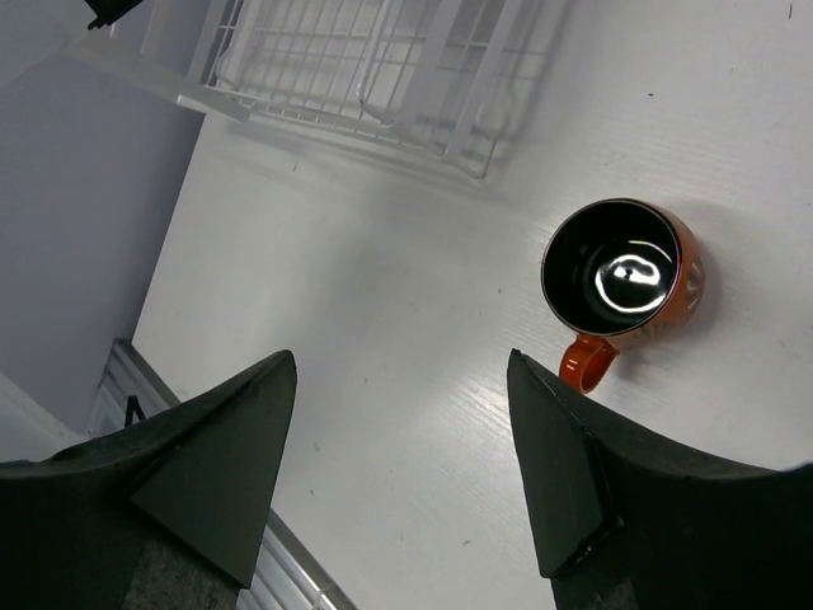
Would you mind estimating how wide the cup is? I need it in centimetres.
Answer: 7.7 centimetres.
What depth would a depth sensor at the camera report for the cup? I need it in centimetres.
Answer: 28.8 centimetres.
